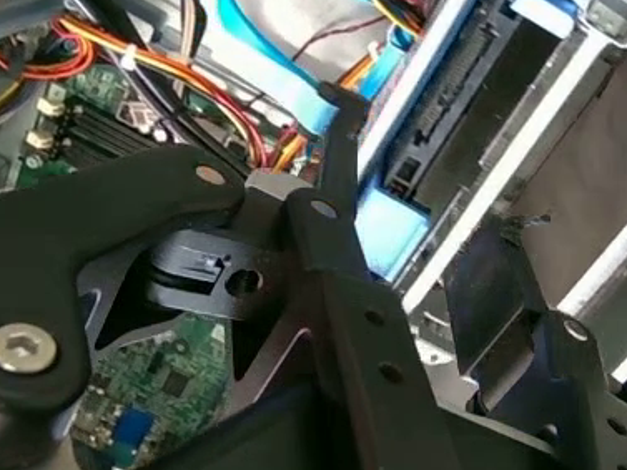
* **range to the disk located at [449, 88]:** 0.193 metres
* **range to pixel [153, 195]:** 0.098 metres
* **range to pixel [4, 244]:** 0.078 metres
* **range to pixel [117, 57]:** 0.253 metres
* **range to pixel [531, 42]:** 0.183 metres
* **range to pixel [399, 465]:** 0.067 metres
* **d(pixel [153, 195], the disk located at [449, 88]):** 0.120 metres
* **sensor-to-pixel [291, 406] distance:** 0.078 metres
